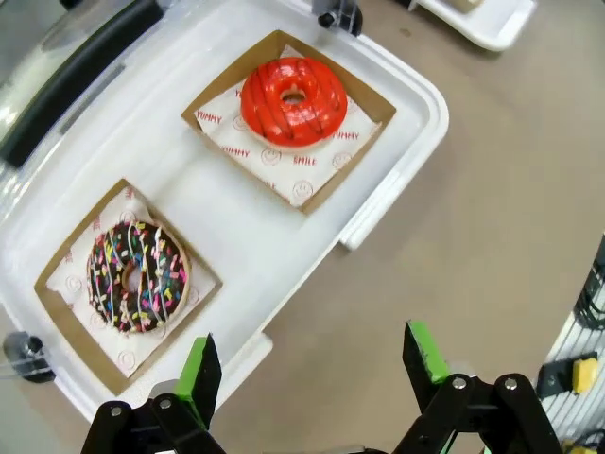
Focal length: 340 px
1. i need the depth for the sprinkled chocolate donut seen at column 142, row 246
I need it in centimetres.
About 24.8 centimetres.
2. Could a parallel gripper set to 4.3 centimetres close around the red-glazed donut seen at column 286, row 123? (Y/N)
N.
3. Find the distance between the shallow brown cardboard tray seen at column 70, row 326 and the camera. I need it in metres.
About 0.257 metres.
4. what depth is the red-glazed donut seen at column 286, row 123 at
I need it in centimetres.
About 26.9 centimetres.
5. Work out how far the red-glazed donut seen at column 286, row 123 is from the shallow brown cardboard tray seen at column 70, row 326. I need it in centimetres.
About 26.8 centimetres.
